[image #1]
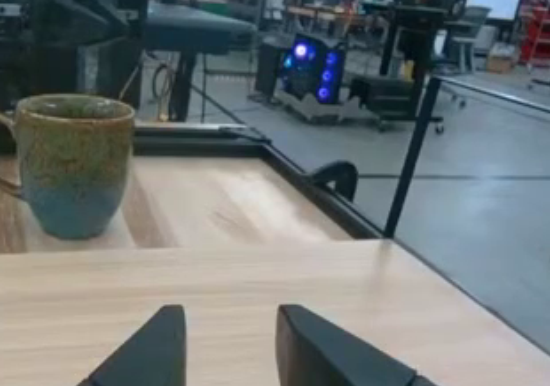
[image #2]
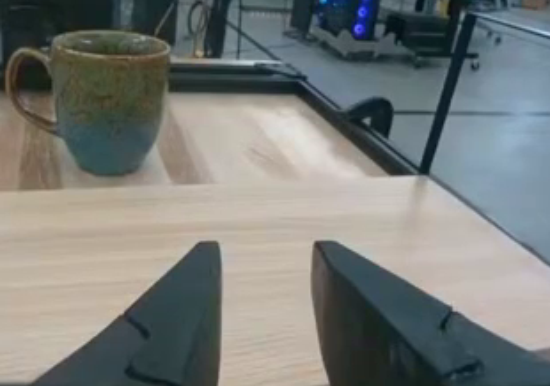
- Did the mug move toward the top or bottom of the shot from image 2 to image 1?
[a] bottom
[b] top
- [a] bottom
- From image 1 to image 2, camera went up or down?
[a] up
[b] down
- [b] down
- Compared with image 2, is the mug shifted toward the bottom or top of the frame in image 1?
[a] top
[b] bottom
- [b] bottom
